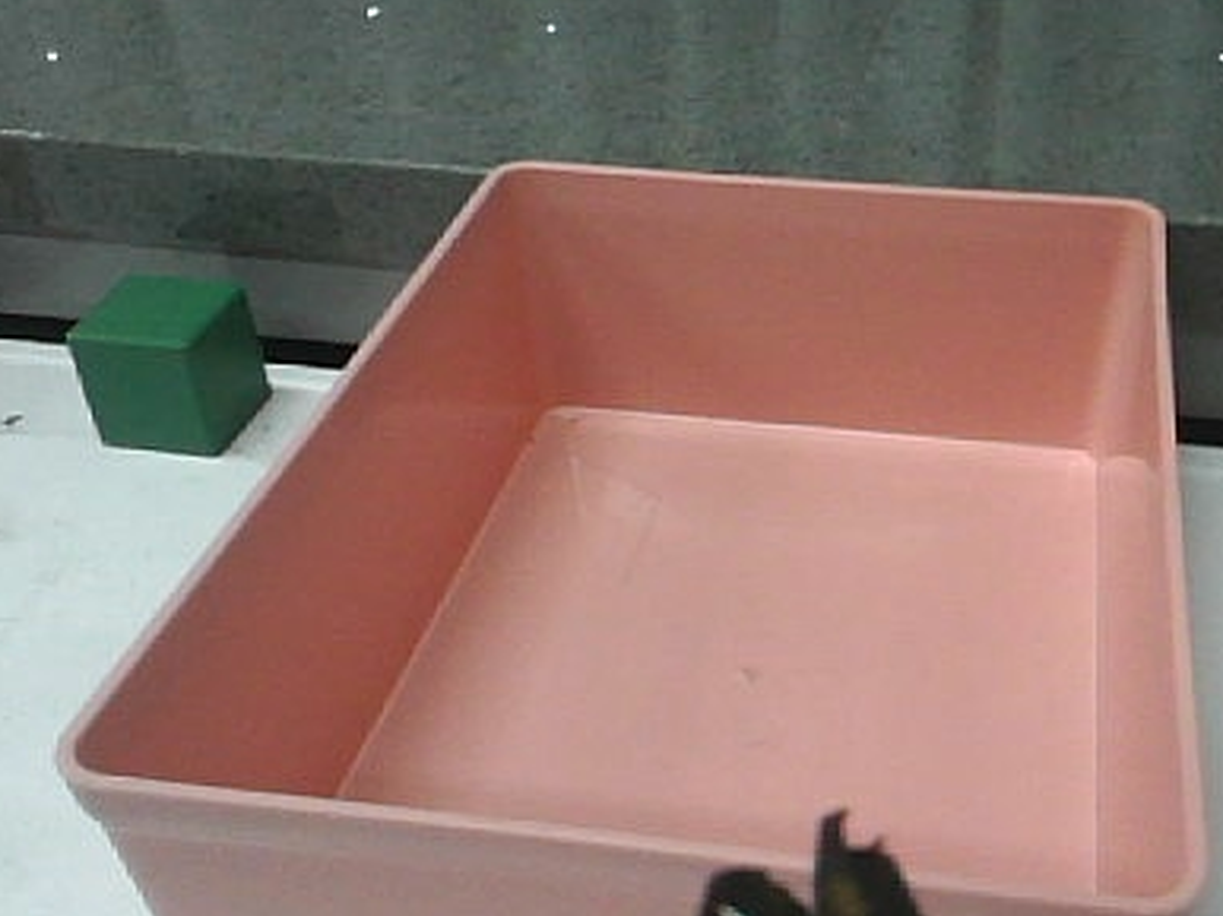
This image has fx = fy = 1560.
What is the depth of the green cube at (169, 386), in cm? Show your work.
True span ≈ 6.7 cm
Opposite edges: (169, 277), (169, 451)
Span in pixels = 451 − 277 = 174 px
Depth = focal length × true span / span in pixels = 1560 × 6.7 / 174 = 60.1 cm
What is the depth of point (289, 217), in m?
0.608
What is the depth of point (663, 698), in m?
0.487
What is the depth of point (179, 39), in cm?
68.5
